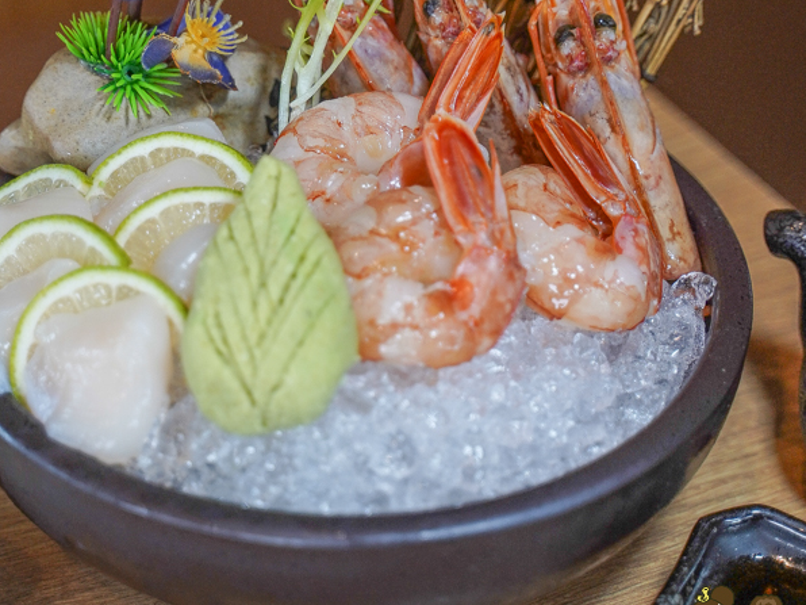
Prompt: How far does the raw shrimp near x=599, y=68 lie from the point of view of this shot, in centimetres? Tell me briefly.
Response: About 51.7 cm.

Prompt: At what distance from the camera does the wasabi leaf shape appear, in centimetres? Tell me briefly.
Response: Roughly 40.2 cm.

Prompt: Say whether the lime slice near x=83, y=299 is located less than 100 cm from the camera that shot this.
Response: Yes.

